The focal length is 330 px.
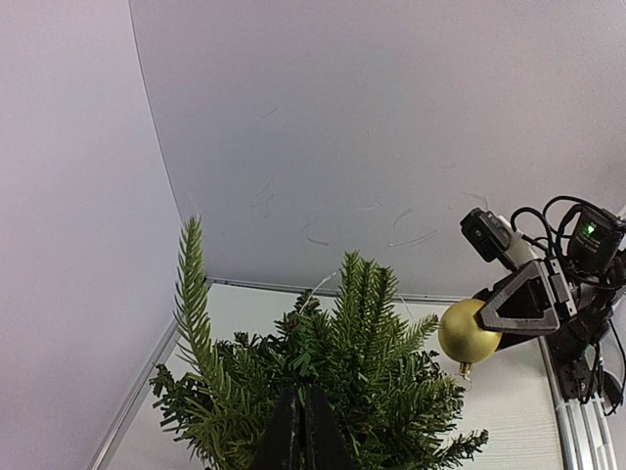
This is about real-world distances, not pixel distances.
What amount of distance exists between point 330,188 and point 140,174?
13.93 inches

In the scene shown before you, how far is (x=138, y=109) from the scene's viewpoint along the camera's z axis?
1.769 feet

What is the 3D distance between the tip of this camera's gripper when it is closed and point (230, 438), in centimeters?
5.1

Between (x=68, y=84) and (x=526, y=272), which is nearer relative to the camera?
(x=526, y=272)

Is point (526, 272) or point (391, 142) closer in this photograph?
point (526, 272)

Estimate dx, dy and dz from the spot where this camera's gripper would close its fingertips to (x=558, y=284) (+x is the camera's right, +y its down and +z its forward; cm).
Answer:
(23.1, -0.3, 14.4)

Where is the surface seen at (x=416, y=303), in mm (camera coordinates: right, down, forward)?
(231, 150, 646)

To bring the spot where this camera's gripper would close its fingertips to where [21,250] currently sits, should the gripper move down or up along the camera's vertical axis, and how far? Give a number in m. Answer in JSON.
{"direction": "up", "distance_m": 0.026}

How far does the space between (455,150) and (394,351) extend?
0.418 metres

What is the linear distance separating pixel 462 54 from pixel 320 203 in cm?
35.8

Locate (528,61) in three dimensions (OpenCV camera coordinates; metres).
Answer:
(0.352, -0.263, 0.393)

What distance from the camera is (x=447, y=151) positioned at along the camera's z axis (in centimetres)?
50.8

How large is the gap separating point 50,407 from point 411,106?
0.724 m

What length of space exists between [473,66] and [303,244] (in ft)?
1.491

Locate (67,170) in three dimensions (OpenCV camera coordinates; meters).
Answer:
(-0.347, -0.087, 0.404)

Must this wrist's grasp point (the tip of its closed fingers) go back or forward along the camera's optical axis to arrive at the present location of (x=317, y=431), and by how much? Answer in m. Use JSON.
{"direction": "back", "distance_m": 0.024}

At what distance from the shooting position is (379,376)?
0.602ft

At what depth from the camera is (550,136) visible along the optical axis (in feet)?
1.459

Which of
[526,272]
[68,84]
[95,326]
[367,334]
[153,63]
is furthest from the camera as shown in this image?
[153,63]

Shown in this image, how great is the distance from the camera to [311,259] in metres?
0.687

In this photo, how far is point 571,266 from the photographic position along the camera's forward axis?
0.270 m

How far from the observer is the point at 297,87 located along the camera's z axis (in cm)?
50.4

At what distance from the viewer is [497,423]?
397 millimetres

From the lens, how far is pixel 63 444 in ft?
1.149

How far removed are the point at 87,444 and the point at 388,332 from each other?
1.806 ft

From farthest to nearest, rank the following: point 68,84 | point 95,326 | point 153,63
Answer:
point 153,63
point 95,326
point 68,84

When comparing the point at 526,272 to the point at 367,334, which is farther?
the point at 526,272
